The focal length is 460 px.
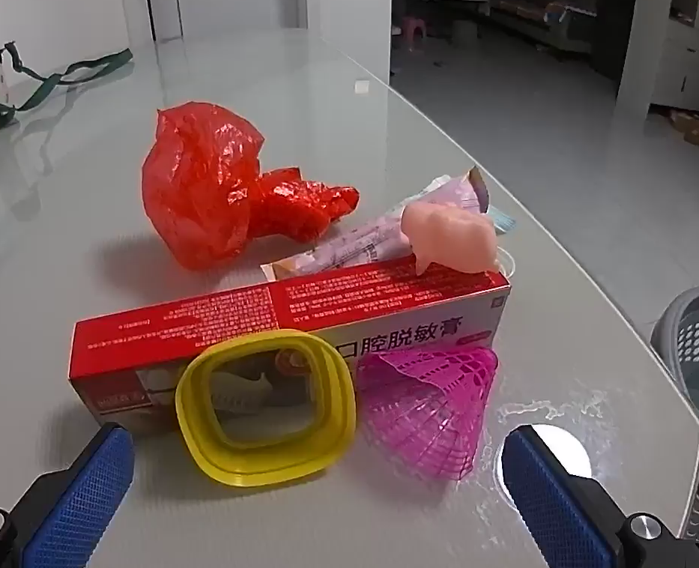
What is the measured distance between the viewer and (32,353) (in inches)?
9.52

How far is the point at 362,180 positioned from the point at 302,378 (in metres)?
0.228

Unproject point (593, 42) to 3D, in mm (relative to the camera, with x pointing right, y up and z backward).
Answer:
(2393, 2334, -3544)

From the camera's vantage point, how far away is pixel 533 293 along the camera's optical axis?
29.1cm

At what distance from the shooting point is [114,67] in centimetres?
74.2

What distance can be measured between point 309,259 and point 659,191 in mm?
2438

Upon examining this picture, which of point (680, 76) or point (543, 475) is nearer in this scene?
point (543, 475)

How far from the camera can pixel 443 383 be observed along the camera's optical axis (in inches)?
7.21

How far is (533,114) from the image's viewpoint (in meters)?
2.578

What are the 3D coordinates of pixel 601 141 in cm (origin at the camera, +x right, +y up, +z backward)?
(152.3, 85.8, -236.9)

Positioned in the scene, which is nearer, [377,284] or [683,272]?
[377,284]

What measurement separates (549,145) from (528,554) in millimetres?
2463

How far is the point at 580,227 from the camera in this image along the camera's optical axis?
1.683m

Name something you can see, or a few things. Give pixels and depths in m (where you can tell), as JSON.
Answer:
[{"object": "red toothpaste box", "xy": [291, 318], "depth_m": 0.196}, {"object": "crumpled red bag", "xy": [207, 183], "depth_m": 0.243}, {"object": "wrapper", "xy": [371, 243], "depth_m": 0.245}, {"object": "pink rubber toy", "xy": [450, 240], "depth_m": 0.204}, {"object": "yellow plastic ring", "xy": [267, 406]}]

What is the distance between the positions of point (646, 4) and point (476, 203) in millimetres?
3624

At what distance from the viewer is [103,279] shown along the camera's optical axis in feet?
0.966

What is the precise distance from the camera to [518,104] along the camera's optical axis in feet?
8.880

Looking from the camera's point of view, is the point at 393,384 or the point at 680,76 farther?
the point at 680,76
